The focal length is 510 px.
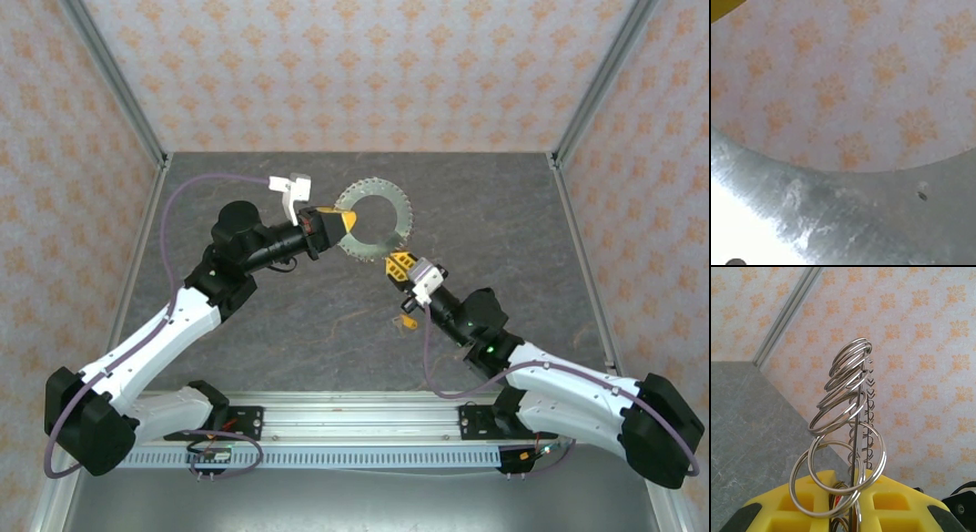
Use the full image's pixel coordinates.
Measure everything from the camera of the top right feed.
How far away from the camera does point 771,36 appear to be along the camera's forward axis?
81.3 cm

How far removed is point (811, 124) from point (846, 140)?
6.5 cm

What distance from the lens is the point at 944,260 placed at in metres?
0.086

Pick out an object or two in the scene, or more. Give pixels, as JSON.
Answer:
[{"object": "keyring", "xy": [865, 218]}]

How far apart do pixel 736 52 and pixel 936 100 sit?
35.4cm

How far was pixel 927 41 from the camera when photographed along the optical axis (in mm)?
683

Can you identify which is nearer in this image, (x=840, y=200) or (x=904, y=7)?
(x=840, y=200)

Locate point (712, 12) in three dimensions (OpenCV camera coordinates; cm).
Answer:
(-3.7, -3.4, 14.3)

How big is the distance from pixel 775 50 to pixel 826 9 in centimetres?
10.2

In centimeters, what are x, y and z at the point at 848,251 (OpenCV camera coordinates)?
(0.1, 2.0, 8.6)

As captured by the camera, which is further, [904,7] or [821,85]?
[821,85]

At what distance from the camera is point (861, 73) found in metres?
0.726

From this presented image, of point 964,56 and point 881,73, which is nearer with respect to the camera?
point 964,56

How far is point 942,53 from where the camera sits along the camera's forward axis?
671 millimetres

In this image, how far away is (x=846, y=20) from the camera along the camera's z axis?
2.451 feet

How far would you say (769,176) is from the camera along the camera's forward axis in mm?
93

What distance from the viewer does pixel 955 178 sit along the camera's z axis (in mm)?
94
